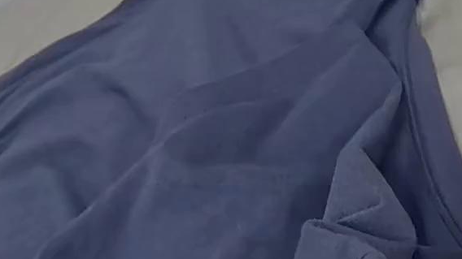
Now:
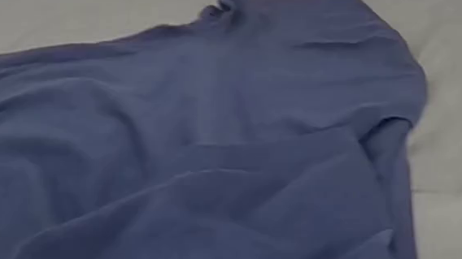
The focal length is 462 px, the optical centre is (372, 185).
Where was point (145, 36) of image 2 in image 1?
[127, 4]
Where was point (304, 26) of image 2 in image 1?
out of view
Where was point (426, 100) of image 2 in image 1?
out of view
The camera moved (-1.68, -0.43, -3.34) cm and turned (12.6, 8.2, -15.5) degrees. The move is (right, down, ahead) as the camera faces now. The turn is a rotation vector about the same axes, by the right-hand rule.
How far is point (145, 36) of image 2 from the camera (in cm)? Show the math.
Same point in image 1: (127, 4)
Lens distortion: too large to triangulate
Depth by eye ≈ 43.3 cm
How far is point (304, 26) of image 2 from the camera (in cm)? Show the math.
Same point in image 1: out of view, so can't triangulate
Depth by eye ≈ 43.3 cm
